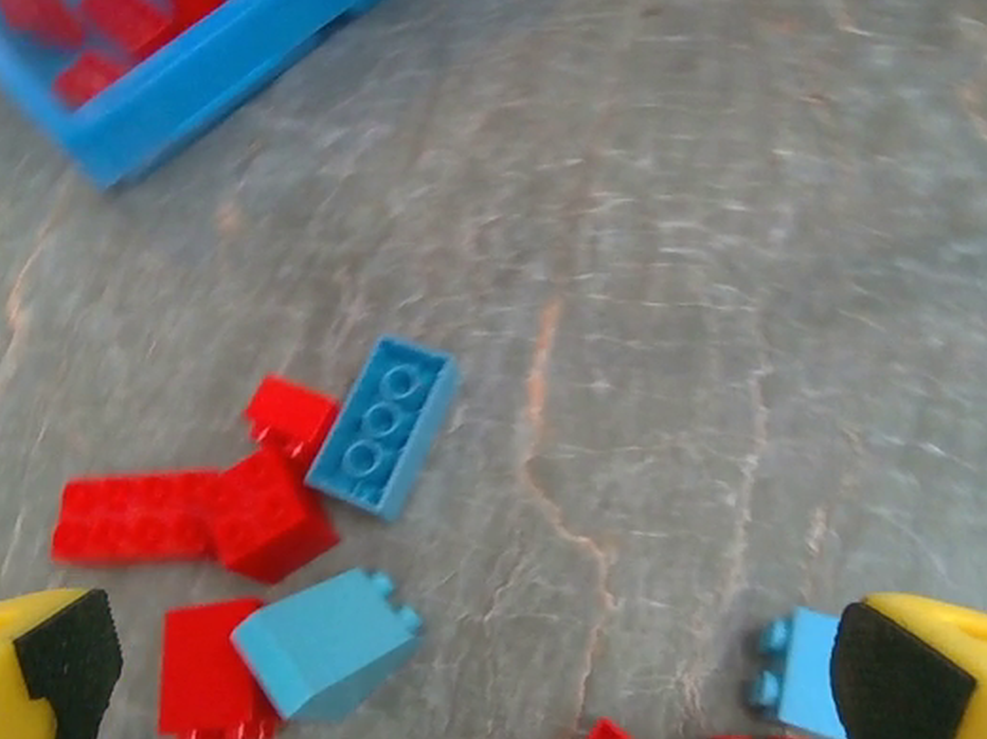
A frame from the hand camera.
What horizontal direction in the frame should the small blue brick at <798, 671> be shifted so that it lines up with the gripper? left
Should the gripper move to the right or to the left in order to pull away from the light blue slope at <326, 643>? right
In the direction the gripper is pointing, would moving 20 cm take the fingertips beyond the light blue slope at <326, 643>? yes
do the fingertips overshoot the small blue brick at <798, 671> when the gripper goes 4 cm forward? no
